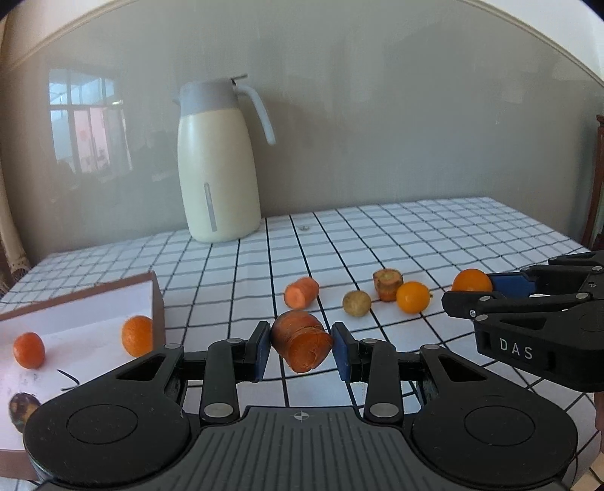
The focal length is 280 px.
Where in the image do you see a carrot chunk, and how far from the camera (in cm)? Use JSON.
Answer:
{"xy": [302, 346], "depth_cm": 13.1}

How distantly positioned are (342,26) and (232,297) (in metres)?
0.54

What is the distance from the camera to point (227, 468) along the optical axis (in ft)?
0.14

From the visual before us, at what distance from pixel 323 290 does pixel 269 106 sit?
1.213ft

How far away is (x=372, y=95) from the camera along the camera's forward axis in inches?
19.12

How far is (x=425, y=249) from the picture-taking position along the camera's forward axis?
1.251 ft

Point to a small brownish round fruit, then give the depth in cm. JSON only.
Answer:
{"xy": [356, 303], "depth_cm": 25.8}

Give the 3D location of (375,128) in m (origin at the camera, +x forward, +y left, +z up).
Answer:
(0.516, -0.148, 0.269)

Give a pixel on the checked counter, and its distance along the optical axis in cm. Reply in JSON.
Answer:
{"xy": [433, 241], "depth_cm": 40.1}

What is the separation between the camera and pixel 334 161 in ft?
1.76

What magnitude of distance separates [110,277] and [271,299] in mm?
279

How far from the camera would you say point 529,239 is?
1.247 ft

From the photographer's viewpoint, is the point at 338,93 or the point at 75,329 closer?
the point at 75,329

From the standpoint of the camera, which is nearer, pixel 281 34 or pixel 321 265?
pixel 321 265

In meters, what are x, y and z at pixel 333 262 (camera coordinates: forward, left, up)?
(0.368, -0.041, -0.002)

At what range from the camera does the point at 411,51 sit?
446 mm

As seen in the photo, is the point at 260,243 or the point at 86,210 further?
the point at 86,210

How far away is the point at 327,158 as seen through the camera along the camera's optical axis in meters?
0.53

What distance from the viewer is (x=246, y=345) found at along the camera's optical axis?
0.362 feet

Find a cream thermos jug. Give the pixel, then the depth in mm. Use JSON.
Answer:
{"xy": [217, 159], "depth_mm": 394}

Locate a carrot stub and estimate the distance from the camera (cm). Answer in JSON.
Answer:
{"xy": [387, 283], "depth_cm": 27.7}

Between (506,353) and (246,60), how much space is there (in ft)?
1.86
